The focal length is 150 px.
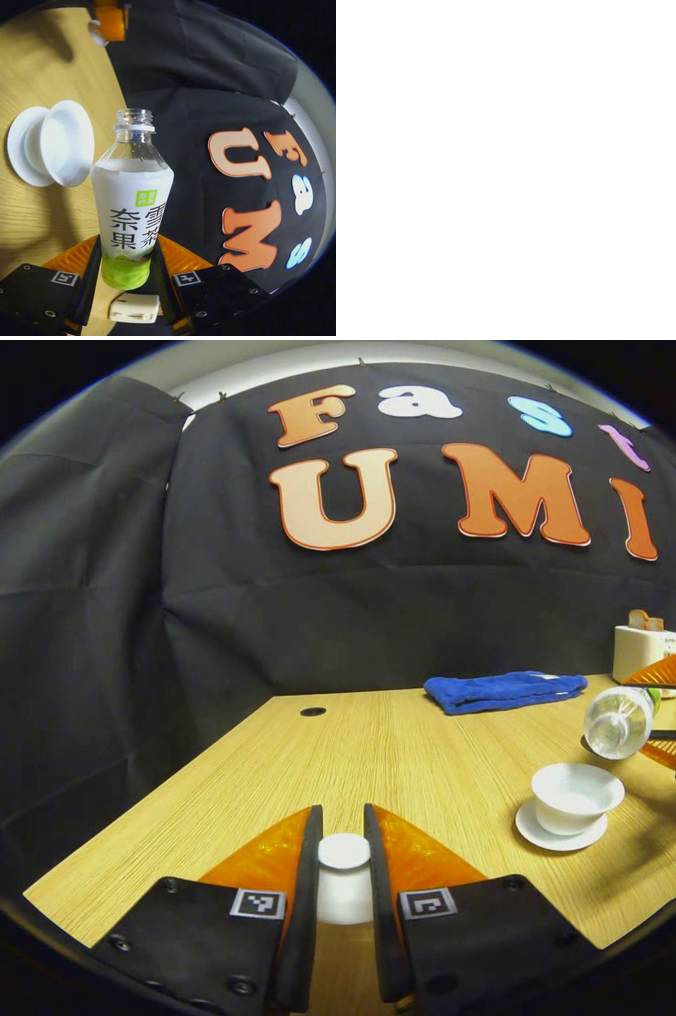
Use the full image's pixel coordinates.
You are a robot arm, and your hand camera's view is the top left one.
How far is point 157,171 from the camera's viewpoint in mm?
89

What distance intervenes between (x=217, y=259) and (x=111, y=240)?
1.734ft

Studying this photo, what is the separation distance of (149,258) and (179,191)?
0.476m

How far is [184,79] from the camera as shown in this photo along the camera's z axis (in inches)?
30.48

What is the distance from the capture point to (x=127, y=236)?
9.2 cm

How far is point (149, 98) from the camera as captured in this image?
0.860 m

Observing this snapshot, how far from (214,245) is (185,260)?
480 mm

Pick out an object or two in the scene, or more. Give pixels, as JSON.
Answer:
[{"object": "water bottle", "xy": [132, 205]}]

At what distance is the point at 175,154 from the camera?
26.49 inches

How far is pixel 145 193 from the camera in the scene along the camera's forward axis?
0.085 metres

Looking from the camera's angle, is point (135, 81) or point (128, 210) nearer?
point (128, 210)

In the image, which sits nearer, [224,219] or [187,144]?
[224,219]

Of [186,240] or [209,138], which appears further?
[209,138]

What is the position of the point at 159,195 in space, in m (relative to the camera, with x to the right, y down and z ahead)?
(-0.005, 0.020, 0.093)

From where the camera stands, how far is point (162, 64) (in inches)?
24.42

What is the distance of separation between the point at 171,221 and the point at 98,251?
463mm

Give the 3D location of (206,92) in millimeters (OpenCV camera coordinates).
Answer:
(310, -586, 910)

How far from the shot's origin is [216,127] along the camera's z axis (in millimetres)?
750
